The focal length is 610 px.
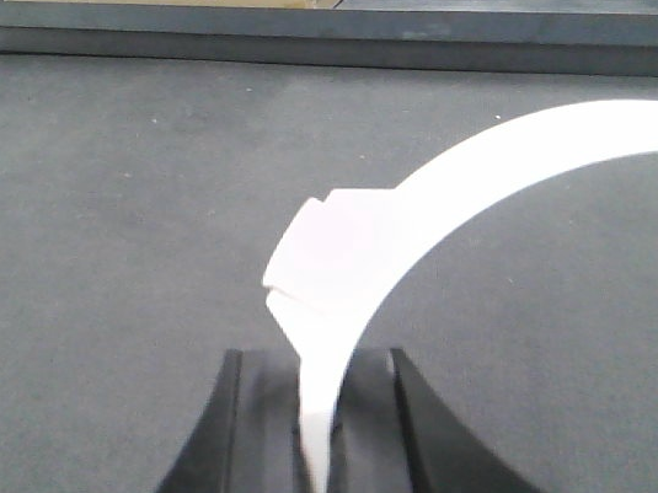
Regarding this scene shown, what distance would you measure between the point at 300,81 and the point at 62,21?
1.186ft

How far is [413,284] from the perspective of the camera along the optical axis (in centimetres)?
49.3

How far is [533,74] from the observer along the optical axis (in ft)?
2.491

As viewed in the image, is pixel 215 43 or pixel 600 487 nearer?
pixel 600 487

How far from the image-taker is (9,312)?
0.493 meters

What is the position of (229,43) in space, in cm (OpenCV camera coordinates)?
(-13.6, -27.8, 82.3)

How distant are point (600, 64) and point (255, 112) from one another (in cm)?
41.9

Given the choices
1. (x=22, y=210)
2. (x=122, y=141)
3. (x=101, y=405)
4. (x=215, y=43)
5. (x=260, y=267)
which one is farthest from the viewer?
(x=215, y=43)

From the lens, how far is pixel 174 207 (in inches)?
23.31

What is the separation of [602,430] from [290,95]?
0.527 m

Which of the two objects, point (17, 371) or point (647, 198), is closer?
point (17, 371)

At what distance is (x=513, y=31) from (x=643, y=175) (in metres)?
0.250

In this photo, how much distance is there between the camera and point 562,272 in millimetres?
495

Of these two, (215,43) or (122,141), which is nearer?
(122,141)

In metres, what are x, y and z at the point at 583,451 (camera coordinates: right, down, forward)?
(0.152, 0.123, 0.375)

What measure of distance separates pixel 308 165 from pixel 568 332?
1.011ft

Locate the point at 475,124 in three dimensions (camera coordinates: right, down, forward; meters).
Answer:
(0.162, -0.136, 0.679)

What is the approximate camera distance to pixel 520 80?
0.751 metres

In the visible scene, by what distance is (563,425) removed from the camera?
38.9 cm

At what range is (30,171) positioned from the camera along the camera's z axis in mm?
658

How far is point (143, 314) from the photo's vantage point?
1.586 ft

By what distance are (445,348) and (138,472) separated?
0.221 metres

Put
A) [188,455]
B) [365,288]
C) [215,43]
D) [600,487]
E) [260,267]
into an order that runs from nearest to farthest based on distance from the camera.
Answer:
[188,455] < [365,288] < [600,487] < [260,267] < [215,43]
